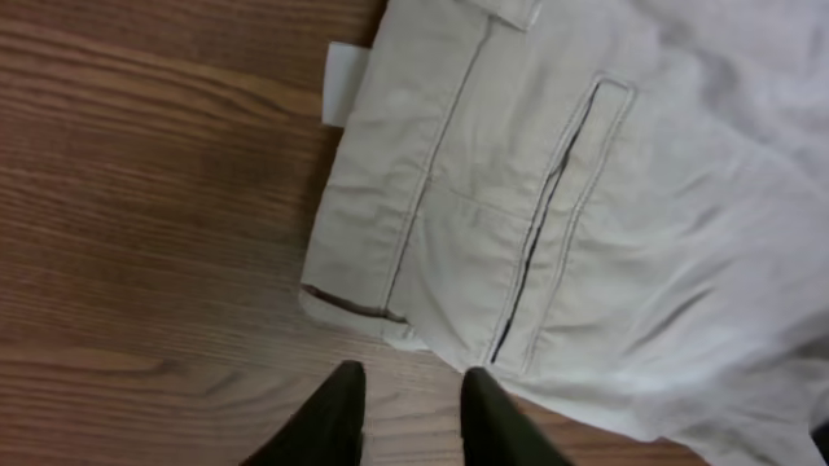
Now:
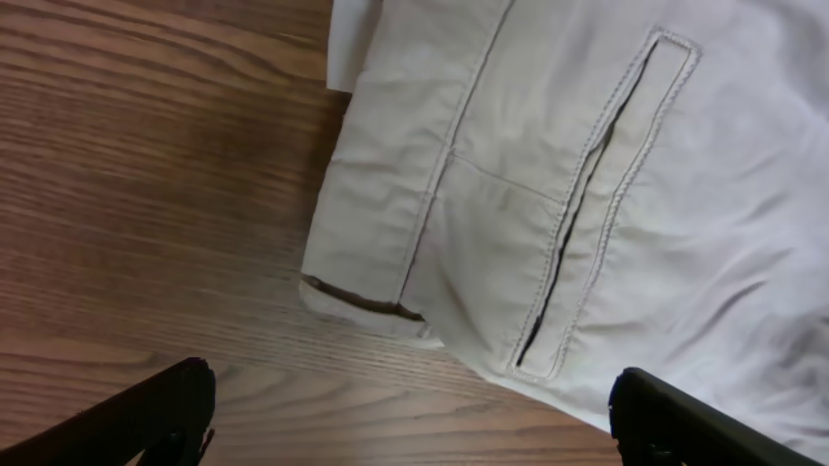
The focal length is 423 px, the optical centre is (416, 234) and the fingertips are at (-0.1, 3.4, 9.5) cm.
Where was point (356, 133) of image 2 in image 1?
[348, 163]
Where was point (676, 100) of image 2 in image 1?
[620, 130]
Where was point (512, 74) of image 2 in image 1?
[480, 111]
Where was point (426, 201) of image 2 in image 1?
[408, 219]
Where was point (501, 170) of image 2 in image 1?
[472, 192]
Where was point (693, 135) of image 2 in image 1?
[637, 159]
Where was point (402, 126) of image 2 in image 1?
[386, 156]
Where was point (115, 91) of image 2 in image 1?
[138, 127]
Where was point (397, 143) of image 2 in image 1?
[382, 170]
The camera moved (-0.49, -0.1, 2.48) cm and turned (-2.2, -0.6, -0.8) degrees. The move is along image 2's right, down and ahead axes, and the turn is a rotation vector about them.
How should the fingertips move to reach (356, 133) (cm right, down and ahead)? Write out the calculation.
In image 1: (348, 163)
Lens distortion: small
Corrected for the turn = (348, 163) rotated by (2.2, 0.6, 0.8) degrees = (353, 145)
Parallax in y = 145 - 133 = 12 px
Pixels from centre = 145 - 234 = -89 px
Depth = (focal length * move down - pixels from centre * move ahead) / parallax = (423 * (-0.1) - (-89) * 2.48) / 12 = (-42.3 - (-220.72)) / 12 = 178.42 / 12 = 14.9 cm
Right of the camera = (x - centre x) * depth / focal length = (356 - 416) * 14.9 / 423 = -2.1 cm
Down from the camera = (y - centre y) * depth / focal length = (133 - 234) * 14.9 / 423 = -3.6 cm
Offset = (right, down, depth) - fingertips = (-2.1, -3.6, 14.9) - (-0.1, 3.4, 9.5) = (-2.0, -7.0, 5.4) cm
Would the fingertips close on that exact spot? no
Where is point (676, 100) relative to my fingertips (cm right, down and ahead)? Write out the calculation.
In image 1: (620, 130)
Lens distortion: small
Corrected for the turn = (620, 130) rotated by (2.2, 0.6, 0.8) degrees = (629, 115)
Parallax in x = 629 - 676 = -47 px
Pixels from centre = 629 - 416 = 213 px
Depth = (focal length * move right - pixels from centre * move ahead) / parallax = (423 * (-0.49) - 213 * 2.48) / (-47) = (-207.27 - 528.24) / (-47) = -735.51 / (-47) = 15.6 cm
Right of the camera ~ 9.8 cm
Down from the camera ~ -5.0 cm
Offset = (right, down, depth) - fingertips = (9.8, -5.0, 15.6) - (-0.1, 3.4, 9.5) = (9.9, -8.4, 6.1) cm
Would the fingertips close on that exact spot? no
